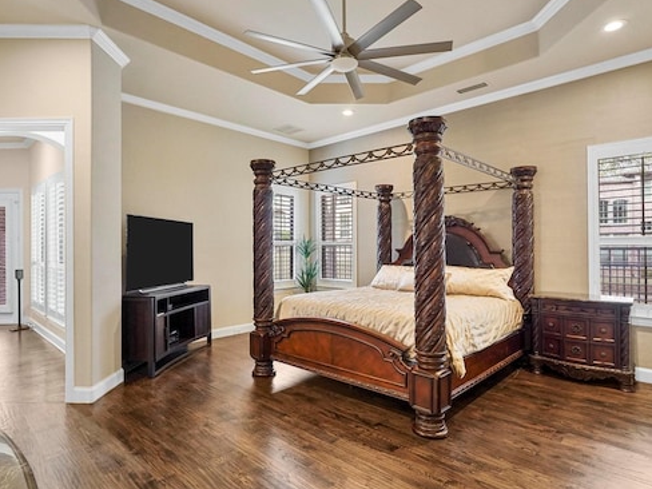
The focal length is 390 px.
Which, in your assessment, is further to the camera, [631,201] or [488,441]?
[631,201]

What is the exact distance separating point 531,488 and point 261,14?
13.4 feet

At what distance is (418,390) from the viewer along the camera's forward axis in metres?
2.79

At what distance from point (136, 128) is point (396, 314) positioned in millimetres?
3789

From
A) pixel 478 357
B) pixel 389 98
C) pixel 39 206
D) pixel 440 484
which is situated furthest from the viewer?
pixel 39 206

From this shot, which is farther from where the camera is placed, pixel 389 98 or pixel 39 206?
pixel 39 206

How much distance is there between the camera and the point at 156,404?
324 centimetres

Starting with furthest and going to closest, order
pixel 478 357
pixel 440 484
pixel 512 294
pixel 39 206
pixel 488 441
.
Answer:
pixel 39 206
pixel 512 294
pixel 478 357
pixel 488 441
pixel 440 484

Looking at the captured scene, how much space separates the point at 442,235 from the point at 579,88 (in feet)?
8.97

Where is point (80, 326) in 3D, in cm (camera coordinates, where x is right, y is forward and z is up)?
(-210, 331, -70)

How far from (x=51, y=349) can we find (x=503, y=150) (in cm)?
629

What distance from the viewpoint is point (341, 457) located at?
245 cm

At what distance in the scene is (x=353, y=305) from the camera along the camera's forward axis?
11.3 ft

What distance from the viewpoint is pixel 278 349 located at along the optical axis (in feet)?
12.7

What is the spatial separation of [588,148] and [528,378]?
7.94 feet

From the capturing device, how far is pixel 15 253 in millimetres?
6791

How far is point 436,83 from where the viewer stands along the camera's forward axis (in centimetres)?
455

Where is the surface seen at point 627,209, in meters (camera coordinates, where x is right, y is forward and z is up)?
(2.95, 3.94, 0.35)

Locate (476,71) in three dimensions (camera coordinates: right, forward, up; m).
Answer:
(1.60, 4.23, 1.84)

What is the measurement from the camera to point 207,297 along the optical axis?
16.3ft

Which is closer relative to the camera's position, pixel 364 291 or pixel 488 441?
pixel 488 441

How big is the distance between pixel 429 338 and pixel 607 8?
2882 millimetres

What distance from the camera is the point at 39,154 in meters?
6.28
